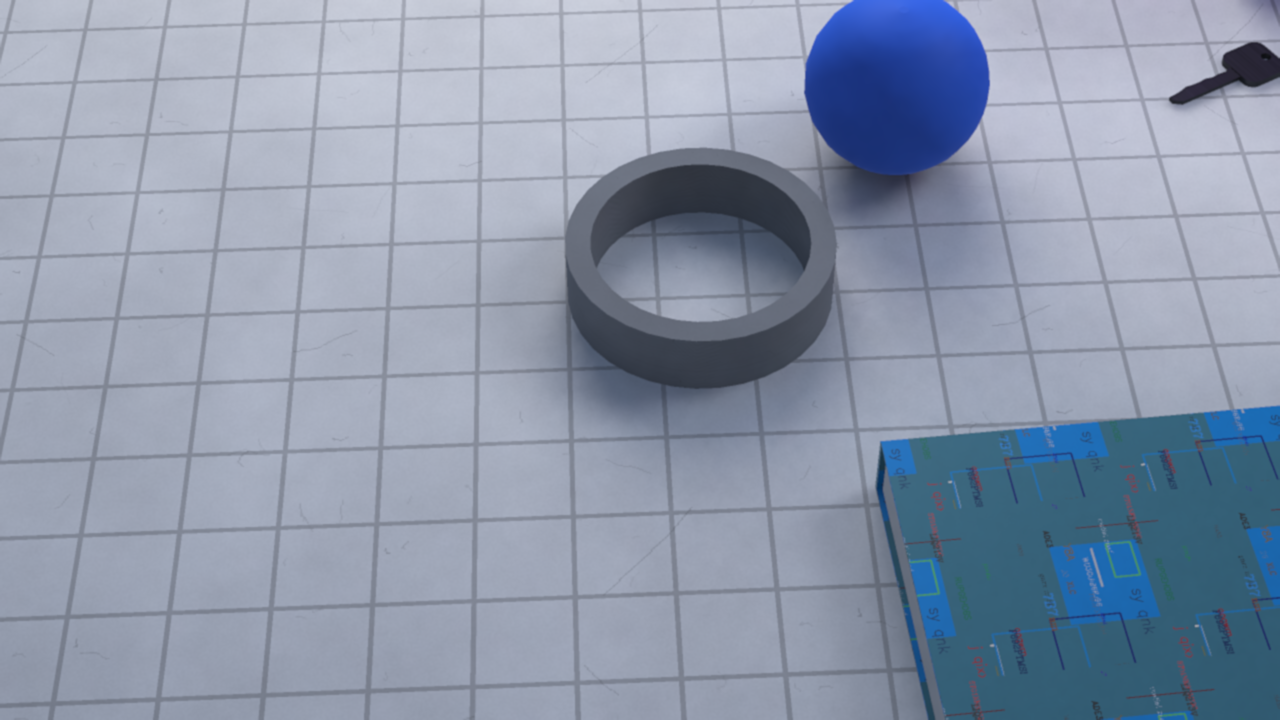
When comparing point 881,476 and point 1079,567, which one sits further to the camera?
point 881,476

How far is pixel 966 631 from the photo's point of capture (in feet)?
2.073

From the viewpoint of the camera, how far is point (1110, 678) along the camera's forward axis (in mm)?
620

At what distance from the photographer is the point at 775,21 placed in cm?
85.4

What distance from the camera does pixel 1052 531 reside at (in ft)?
2.151

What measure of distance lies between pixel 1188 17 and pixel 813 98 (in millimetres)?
182

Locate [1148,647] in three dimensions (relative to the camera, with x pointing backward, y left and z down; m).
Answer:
(-0.627, -0.148, 0.084)

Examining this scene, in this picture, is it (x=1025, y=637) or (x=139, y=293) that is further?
(x=139, y=293)

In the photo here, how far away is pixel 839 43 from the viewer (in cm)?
75.7

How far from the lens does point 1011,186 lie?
2.593ft

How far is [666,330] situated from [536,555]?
0.088m

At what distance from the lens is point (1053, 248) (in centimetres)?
76.9

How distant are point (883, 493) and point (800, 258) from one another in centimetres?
10.7

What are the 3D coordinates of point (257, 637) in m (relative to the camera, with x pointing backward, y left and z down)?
(-0.662, 0.118, 0.085)

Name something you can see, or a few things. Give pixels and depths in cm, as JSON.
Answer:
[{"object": "ball", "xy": [896, 84], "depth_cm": 74.6}]

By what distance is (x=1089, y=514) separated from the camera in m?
0.660

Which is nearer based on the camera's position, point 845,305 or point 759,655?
point 759,655

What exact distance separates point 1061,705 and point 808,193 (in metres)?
0.219
